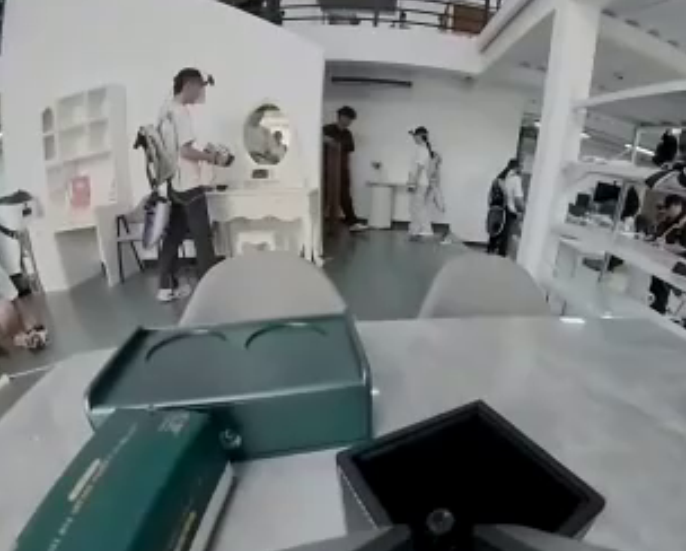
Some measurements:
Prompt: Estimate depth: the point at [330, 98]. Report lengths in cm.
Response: 524 cm

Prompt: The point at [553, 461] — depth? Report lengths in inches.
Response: 5 in

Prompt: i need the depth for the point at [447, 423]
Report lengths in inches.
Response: 6 in

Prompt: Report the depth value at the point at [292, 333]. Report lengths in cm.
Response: 38 cm

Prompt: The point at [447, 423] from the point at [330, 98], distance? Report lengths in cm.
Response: 580 cm

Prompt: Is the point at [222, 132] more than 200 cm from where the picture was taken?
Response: yep

